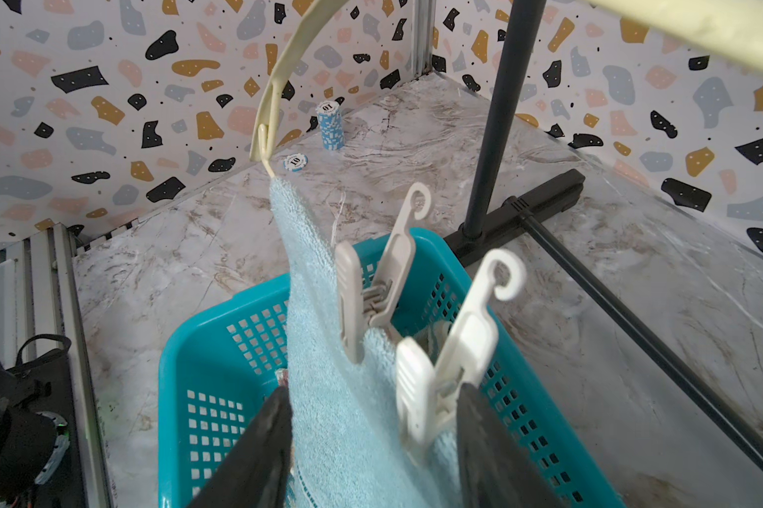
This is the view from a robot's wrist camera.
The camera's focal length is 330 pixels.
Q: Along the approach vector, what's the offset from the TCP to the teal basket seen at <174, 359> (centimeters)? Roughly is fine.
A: 12 centimetres
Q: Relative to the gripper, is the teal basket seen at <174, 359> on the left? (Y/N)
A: Y
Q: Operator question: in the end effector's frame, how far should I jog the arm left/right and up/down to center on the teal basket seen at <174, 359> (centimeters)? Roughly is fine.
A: left by 16 centimetres, then down by 13 centimetres
